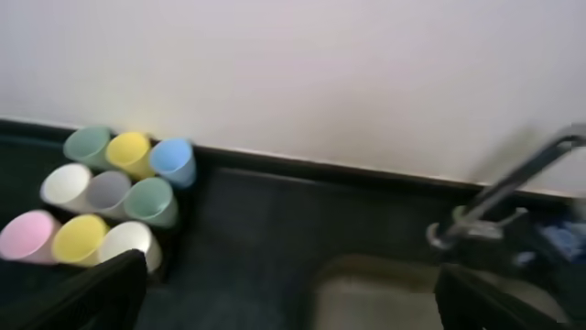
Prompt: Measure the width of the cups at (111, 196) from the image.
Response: 6.7 cm.

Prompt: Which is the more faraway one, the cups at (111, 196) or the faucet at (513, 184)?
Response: The cups.

